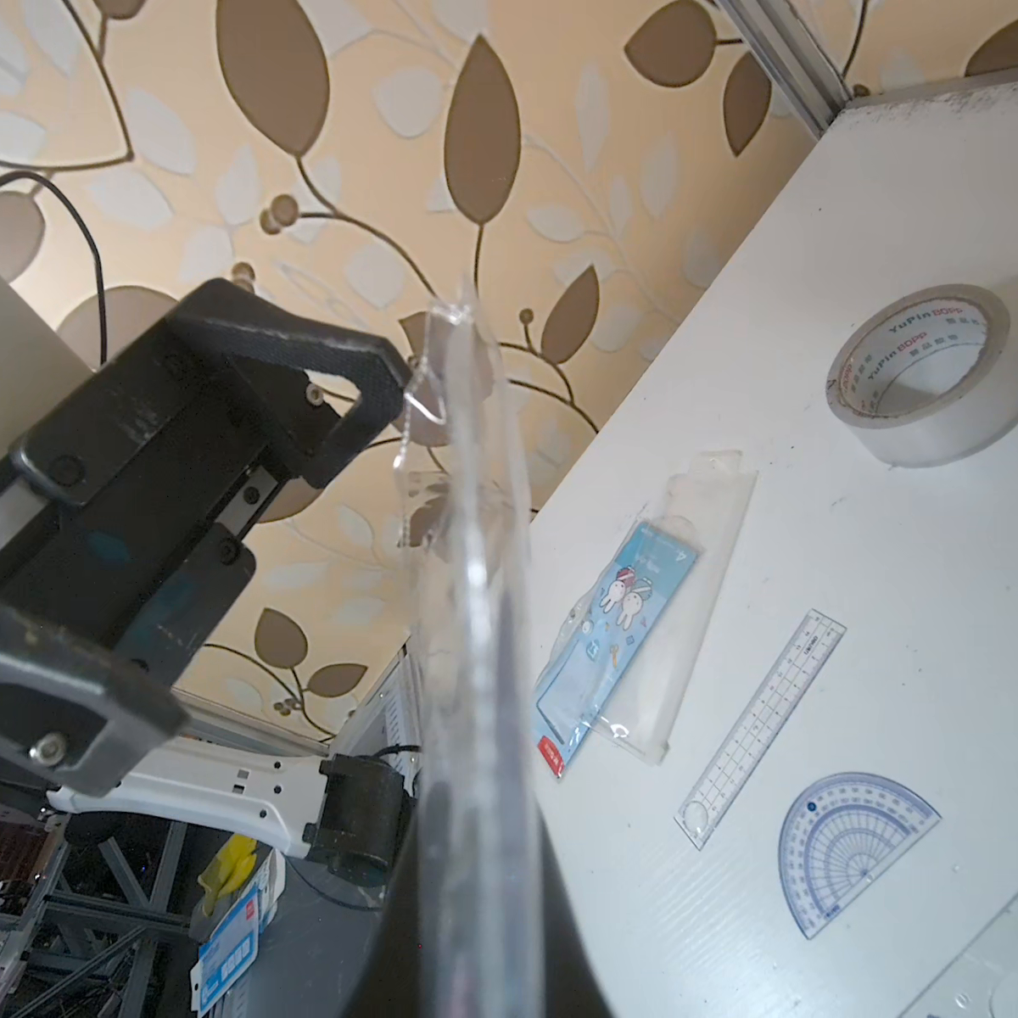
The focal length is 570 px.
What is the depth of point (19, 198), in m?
0.54
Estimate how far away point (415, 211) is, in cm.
61.3
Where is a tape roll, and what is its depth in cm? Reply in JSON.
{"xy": [922, 376], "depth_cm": 38.3}
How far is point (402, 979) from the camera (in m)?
0.06
